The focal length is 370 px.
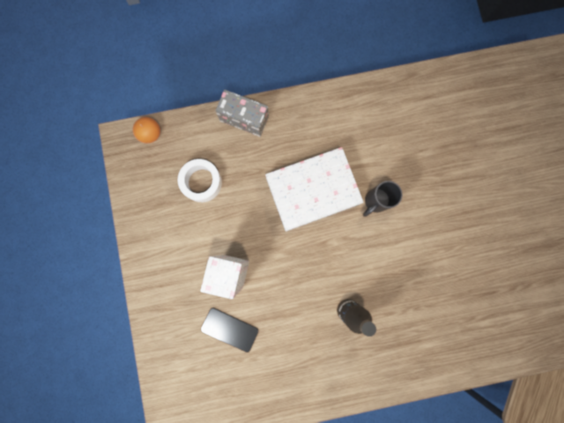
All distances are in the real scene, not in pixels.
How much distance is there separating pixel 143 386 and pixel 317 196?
0.668m

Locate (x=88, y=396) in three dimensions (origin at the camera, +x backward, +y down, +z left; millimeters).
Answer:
(-1763, 888, 931)

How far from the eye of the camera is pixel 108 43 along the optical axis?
194.8 centimetres

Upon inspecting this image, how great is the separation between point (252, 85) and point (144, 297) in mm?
1323

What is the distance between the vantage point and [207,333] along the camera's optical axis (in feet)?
3.135

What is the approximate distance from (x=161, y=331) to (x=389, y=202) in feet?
2.282

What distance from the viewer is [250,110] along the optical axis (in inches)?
37.17

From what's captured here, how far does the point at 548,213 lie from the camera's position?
1.002 metres

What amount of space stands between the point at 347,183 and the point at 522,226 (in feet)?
1.644

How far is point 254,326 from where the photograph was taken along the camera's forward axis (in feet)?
3.154

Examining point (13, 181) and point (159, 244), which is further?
point (13, 181)

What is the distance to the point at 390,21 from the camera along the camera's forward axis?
1.971m

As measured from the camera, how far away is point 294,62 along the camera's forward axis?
6.378ft

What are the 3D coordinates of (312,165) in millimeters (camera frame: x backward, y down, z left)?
(-949, -120, -79)

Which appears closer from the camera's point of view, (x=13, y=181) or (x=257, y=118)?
(x=257, y=118)

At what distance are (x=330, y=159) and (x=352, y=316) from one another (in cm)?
39.6

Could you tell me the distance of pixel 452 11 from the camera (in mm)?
1980

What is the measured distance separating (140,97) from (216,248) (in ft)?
4.246

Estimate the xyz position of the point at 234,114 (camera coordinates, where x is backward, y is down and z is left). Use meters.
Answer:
(-0.943, -0.251, 0.121)

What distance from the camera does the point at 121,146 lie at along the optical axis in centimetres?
101.4

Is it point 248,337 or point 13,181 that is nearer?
point 248,337
